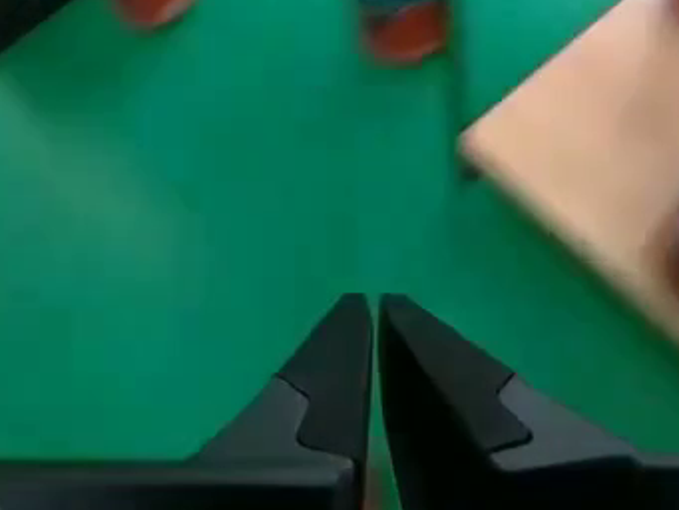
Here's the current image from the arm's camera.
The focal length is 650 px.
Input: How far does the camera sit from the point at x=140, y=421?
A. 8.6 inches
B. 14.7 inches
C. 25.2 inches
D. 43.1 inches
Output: B
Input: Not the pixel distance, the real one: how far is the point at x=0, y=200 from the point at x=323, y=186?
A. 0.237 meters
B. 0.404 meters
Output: A
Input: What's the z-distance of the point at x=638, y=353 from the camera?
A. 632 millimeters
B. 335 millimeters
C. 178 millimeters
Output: B
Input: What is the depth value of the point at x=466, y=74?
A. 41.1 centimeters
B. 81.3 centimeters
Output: A
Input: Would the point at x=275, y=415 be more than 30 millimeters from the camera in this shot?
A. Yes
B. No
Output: A
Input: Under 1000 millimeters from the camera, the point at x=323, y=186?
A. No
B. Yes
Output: B
